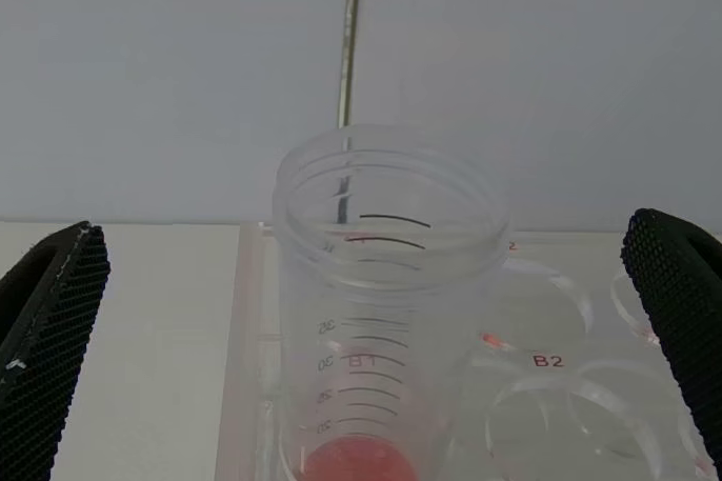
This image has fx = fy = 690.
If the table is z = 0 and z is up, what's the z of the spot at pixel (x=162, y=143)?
Approx. 3.7 cm

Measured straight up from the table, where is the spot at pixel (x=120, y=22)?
Approx. 8.2 cm

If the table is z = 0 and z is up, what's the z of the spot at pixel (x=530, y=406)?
Approx. 1.7 cm

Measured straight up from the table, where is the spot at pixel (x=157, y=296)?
Approx. 0.0 cm

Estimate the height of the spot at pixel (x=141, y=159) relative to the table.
Approx. 3.0 cm

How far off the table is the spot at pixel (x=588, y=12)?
Approx. 9.1 cm

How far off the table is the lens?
Approx. 16.8 cm

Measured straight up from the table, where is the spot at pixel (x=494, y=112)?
Approx. 5.3 cm

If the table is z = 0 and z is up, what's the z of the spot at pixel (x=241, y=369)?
Approx. 0.0 cm

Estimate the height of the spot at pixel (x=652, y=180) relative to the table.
Approx. 2.6 cm

